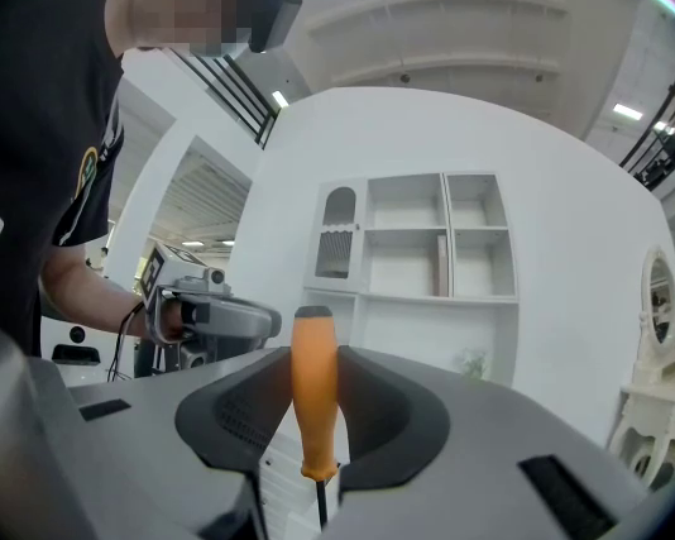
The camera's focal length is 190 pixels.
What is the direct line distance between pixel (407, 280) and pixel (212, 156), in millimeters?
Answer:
I get 1863 mm.
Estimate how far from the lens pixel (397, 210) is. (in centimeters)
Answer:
Estimated at 111.1 cm.
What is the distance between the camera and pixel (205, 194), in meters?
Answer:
Roughly 2.188 m from the viewpoint.
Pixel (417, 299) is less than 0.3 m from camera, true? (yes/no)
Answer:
no
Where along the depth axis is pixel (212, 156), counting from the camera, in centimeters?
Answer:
Roughly 133.2 cm.
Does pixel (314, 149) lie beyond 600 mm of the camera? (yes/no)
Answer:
yes
